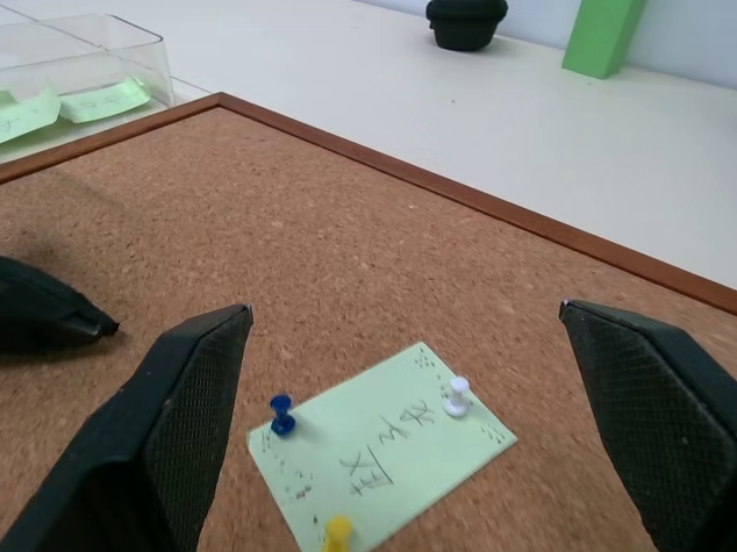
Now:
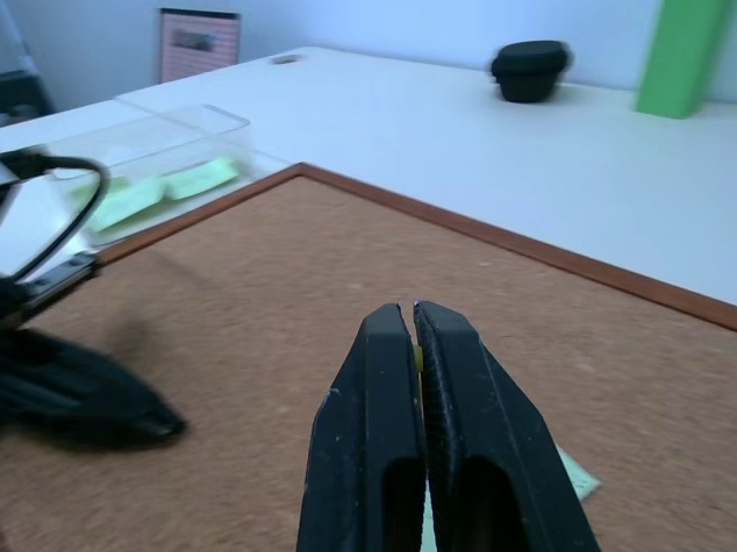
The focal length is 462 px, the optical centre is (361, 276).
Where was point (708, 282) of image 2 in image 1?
[620, 233]
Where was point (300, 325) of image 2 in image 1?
[213, 264]
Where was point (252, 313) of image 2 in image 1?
[159, 249]
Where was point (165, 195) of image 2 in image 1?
[62, 117]
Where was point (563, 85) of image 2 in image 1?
[496, 37]
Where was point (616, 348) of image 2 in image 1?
[536, 291]
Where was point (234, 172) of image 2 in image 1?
[145, 98]
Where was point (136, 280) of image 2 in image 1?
[19, 210]
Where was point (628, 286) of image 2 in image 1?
[549, 233]
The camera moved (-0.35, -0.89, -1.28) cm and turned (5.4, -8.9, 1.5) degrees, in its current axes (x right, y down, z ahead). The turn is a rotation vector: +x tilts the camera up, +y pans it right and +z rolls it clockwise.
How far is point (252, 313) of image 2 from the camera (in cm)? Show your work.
Match in image 1: (159, 249)
Lens distortion: small
With the camera's turn undone = (159, 249) rotated by (-5.4, 8.9, -1.5) degrees = (240, 297)
Shift in y = 297 − 313 = -16 px
Pixels from centre = 297 − 276 = 21 px
Depth = (focal length × move down − pixels from centre × move ahead) / shift = (462 × (-0.89) − 21 × (-1.28)) / (-16) = (-411.18 − (-26.88)) / (-16) = -384.3 / (-16) = 24.0 cm
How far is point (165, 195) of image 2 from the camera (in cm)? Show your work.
Match in image 1: (62, 117)
Lens distortion: small
With the camera's turn undone = (62, 117) rotated by (-5.4, 8.9, -1.5) degrees = (158, 181)
Shift in y = 181 − 195 = -14 px
Pixels from centre = 181 − 276 = -95 px
Depth = (focal length × move down − pixels from centre × move ahead) / shift = (462 × (-0.89) − (-95) × (-1.28)) / (-14) = (-411.18 − 121.6) / (-14) = -532.78 / (-14) = 38.1 cm
